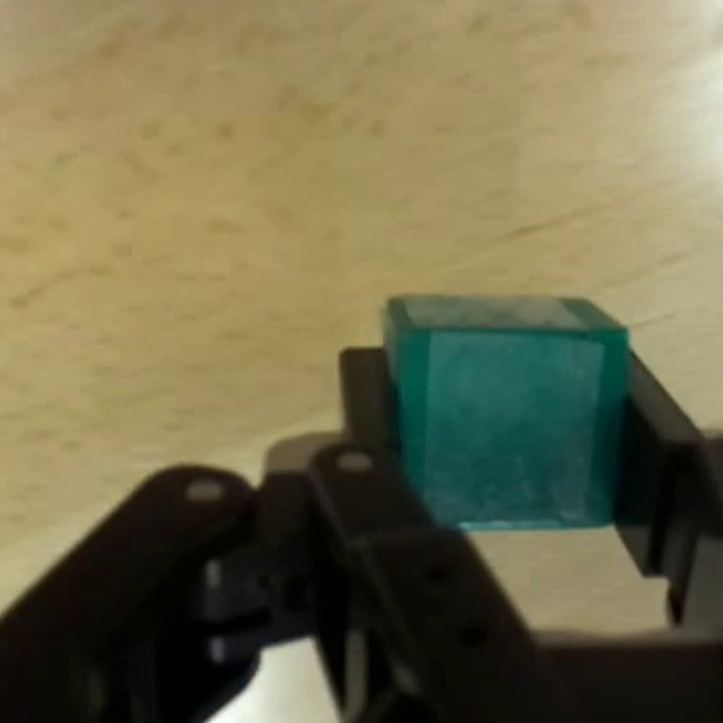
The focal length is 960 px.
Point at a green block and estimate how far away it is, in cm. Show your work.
Pixel: (510, 430)
Edge pixels: (507, 297), (507, 528)
Size in the image = 528 − 297 = 231 px
Actual size ≈ 3.6 cm
Distance = focal length × actual size / size in the image = 960 × 3.6 / 231 = 15.0 cm
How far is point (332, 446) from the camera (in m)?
0.128
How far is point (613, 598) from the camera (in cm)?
23.9
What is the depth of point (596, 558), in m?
0.234
